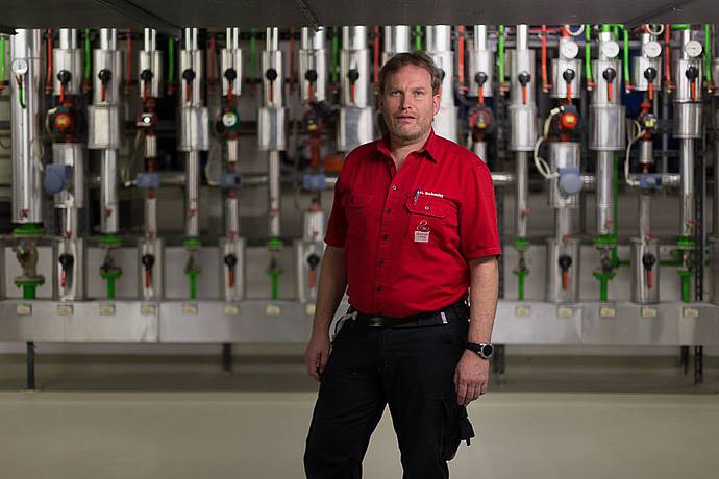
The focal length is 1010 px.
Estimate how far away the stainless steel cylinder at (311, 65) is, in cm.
498.8
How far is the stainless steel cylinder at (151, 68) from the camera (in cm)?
503.1
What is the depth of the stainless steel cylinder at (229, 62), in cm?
498.8
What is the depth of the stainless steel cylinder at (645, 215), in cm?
516.4
